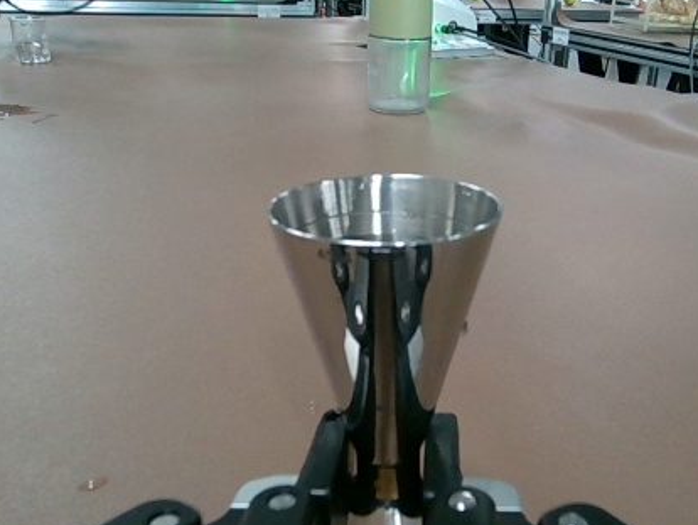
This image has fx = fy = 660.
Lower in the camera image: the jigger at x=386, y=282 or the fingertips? The fingertips.
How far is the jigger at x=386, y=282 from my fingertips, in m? Approximately 0.064 m.
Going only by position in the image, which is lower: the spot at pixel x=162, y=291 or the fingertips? The fingertips.
